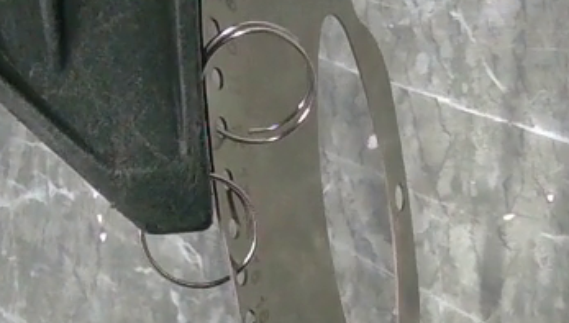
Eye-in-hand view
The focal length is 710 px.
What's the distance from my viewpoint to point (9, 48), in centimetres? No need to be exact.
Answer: 12 centimetres
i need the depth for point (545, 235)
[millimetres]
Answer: 267 millimetres
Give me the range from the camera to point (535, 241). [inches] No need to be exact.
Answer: 11 inches
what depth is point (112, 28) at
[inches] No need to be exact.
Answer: 5 inches
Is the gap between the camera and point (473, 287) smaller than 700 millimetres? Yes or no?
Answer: yes
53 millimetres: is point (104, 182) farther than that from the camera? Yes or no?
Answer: yes
